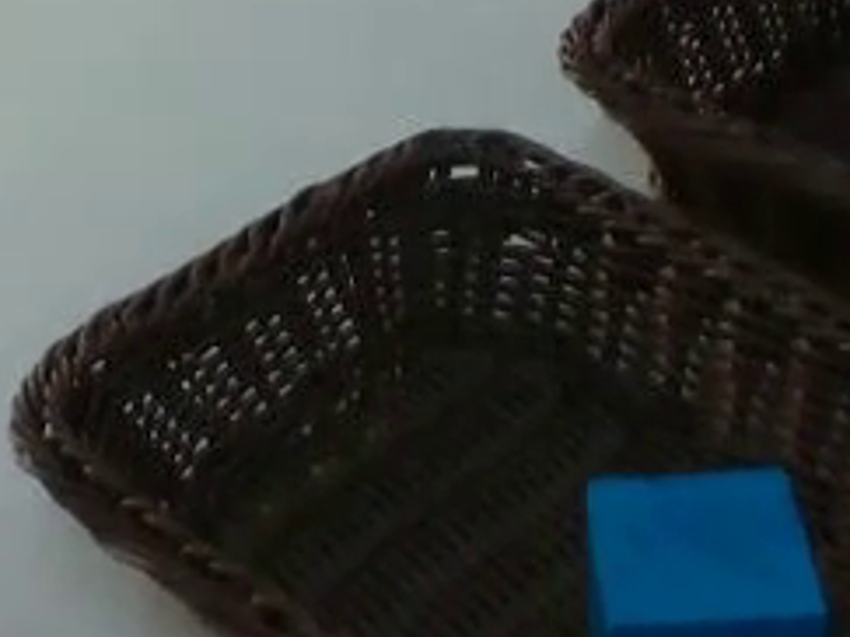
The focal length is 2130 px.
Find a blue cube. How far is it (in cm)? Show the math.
Location: (708, 579)
Edge pixels: (592, 623), (826, 612)
Size in the image = √((826 - 592)² + (623 - 612)²) = 234 px
Physical size ≈ 5.2 cm
Depth = focal length × physical size / size in the image = 2130 × 5.2 / 234 = 47.3 cm
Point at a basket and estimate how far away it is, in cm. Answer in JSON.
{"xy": [341, 425], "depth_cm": 61.7}
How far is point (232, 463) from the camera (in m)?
0.601
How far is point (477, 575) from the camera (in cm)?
56.8
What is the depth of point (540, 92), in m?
0.768
